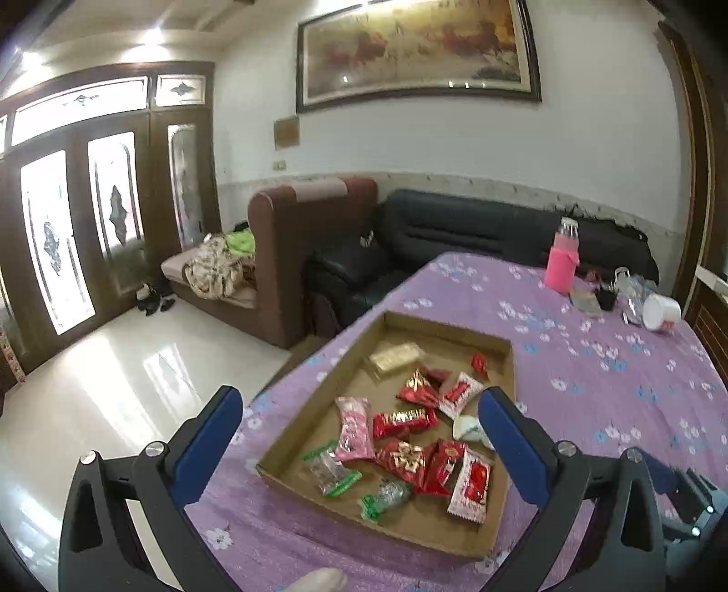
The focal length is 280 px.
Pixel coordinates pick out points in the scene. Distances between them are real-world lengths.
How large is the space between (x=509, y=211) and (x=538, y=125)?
2.131ft

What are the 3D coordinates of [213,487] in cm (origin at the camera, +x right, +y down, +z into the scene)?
(-14.2, 17.4, 19.9)

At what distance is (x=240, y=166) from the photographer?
2567 millimetres

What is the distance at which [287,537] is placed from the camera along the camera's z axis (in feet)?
0.545

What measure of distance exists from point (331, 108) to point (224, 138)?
154.9 centimetres

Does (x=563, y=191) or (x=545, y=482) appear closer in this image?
(x=545, y=482)

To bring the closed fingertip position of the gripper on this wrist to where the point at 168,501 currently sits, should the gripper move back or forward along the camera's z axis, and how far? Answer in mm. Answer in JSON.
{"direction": "back", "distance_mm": 89}

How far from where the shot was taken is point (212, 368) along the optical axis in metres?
1.538

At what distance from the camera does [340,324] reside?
152.5cm

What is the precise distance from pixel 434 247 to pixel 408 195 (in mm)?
400

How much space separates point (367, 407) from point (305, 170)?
236.2 cm

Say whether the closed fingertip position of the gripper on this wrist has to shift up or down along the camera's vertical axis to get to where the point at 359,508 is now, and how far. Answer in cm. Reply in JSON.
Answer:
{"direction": "down", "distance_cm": 14.5}

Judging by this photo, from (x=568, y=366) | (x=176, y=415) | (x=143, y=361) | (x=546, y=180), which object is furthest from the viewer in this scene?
(x=143, y=361)

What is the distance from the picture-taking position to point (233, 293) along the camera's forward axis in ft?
5.163

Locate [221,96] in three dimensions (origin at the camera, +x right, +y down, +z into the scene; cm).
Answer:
(-161.2, -242.4, 225.5)

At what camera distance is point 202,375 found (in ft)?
4.885

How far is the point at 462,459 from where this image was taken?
230 millimetres

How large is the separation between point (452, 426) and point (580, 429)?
185 millimetres

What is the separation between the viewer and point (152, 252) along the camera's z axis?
2.283 meters

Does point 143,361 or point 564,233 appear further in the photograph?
point 143,361

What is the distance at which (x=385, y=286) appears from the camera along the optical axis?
1.500 m

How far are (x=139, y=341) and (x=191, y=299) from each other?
61.6 centimetres

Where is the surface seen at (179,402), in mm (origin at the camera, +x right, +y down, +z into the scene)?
(-1034, 548, 1281)

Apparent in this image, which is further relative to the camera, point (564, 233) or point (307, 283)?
point (307, 283)

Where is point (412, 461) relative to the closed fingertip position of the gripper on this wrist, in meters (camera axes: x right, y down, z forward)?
(0.046, 0.104, 0.089)

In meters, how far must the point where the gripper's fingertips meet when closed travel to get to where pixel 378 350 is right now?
0.278

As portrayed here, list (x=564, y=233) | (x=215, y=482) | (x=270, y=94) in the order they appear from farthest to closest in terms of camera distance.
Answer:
(x=270, y=94)
(x=564, y=233)
(x=215, y=482)
